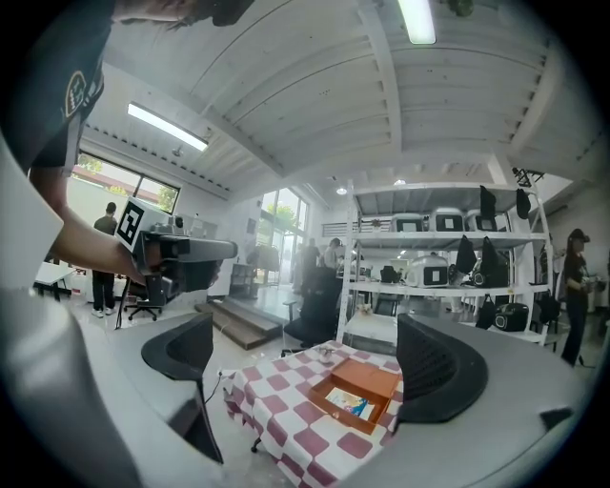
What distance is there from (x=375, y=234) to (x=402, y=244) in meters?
0.453

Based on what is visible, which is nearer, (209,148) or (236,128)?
(236,128)

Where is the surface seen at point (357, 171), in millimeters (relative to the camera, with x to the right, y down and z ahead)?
(801, -1078, 1907)

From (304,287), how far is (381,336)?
117.6 cm

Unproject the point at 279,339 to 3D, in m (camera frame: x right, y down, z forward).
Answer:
(-0.354, 1.439, 1.933)

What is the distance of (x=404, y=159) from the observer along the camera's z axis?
154.2 cm

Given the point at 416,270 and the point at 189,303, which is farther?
the point at 189,303

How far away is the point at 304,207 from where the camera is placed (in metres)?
6.099

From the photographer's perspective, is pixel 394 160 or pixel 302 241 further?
pixel 302 241

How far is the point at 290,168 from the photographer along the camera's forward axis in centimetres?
244.3

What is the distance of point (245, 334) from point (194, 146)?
2688mm

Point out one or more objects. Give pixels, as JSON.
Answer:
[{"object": "container", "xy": [368, 380]}]

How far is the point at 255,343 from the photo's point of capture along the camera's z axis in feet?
5.382

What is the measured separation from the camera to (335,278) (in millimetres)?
1786

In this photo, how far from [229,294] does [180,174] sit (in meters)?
2.934

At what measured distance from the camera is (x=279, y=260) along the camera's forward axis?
5.132m

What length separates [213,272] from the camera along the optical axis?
0.719 ft

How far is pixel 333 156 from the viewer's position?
2.045 metres
